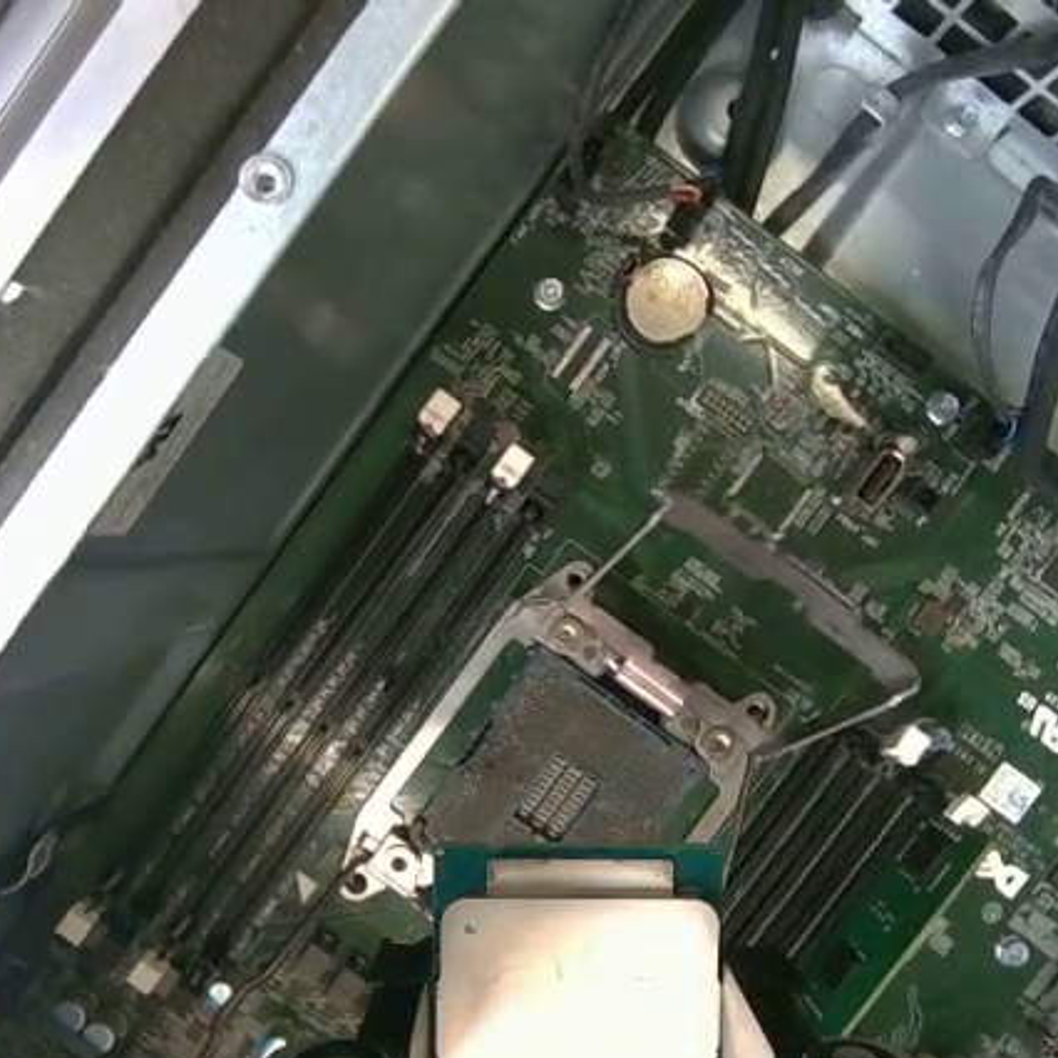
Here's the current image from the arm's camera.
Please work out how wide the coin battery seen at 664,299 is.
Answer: 20 mm
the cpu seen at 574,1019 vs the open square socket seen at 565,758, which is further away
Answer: The open square socket
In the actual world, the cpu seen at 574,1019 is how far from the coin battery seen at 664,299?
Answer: 165 mm
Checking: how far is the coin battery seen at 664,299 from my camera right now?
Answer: 235 mm
